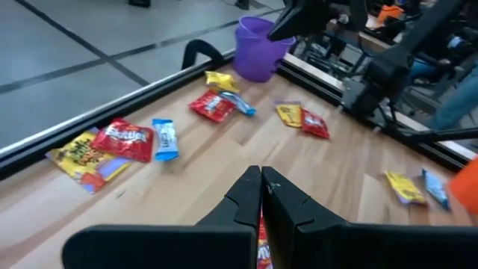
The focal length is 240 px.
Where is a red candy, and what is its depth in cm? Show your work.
Location: (123, 139)
Opposite edges: (100, 131), (151, 146)
Size in pixels = sqrt((151 - 100)^2 + (146 - 131)^2) = 53 px
Actual size ≈ 7.3 cm
Distance from the camera = focal length * actual size / size in pixels = 240 * 7.3 / 53 = 33.1 cm
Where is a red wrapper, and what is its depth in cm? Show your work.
Location: (211, 105)
Opposite edges: (199, 98), (227, 114)
Size in pixels = sqrt((227 - 199)^2 + (114 - 98)^2) = 32 px
Actual size ≈ 6.6 cm
Distance from the camera = focal length * actual size / size in pixels = 240 * 6.6 / 32 = 49.5 cm
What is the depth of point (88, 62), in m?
1.865
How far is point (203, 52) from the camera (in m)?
0.593
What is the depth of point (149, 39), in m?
2.420
